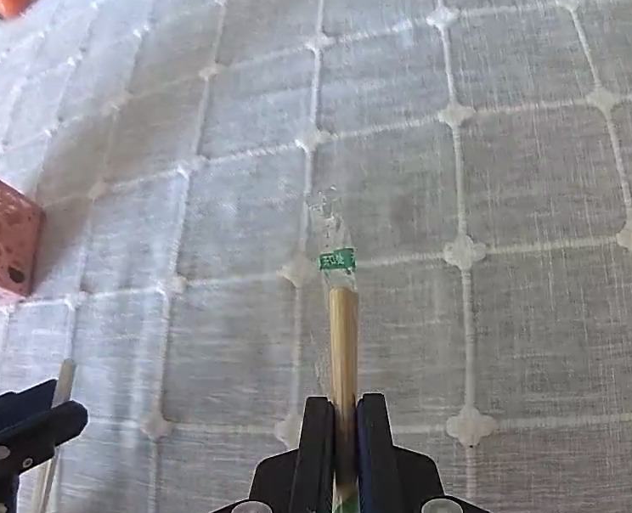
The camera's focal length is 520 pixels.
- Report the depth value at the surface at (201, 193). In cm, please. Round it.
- That's 27 cm.
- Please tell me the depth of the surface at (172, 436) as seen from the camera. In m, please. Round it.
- I'd say 0.23 m.
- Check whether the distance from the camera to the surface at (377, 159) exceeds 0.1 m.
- yes
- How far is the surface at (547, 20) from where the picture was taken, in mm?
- Estimated at 232 mm.
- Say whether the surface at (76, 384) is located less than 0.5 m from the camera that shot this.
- yes
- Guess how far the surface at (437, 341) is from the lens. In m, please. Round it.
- Roughly 0.20 m.
